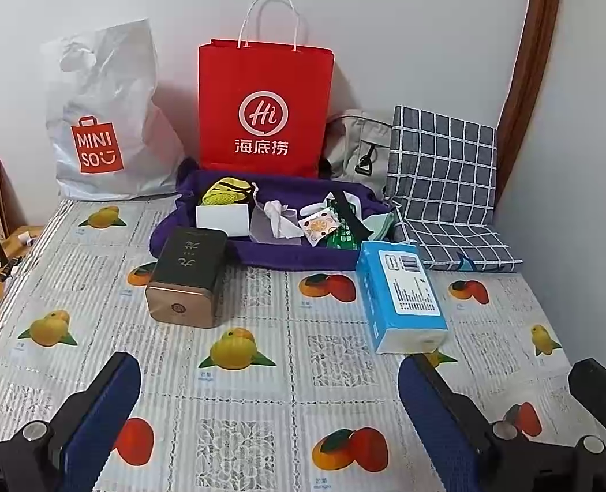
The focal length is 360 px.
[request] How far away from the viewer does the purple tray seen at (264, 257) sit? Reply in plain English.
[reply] In camera coordinates, the purple tray seen at (264, 257) has a depth of 50.2 centimetres.
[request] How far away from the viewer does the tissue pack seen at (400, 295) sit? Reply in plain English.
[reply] In camera coordinates, the tissue pack seen at (400, 295) has a depth of 43.5 centimetres.
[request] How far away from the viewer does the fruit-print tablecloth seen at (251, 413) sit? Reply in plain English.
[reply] In camera coordinates, the fruit-print tablecloth seen at (251, 413) has a depth of 34.3 centimetres.
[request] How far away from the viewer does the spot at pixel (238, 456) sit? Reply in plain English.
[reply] In camera coordinates, the spot at pixel (238, 456) has a depth of 30.3 centimetres.
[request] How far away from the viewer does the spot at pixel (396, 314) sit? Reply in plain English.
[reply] In camera coordinates, the spot at pixel (396, 314) has a depth of 41.0 centimetres.
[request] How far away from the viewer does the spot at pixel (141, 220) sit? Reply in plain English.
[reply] In camera coordinates, the spot at pixel (141, 220) has a depth of 55.5 centimetres.
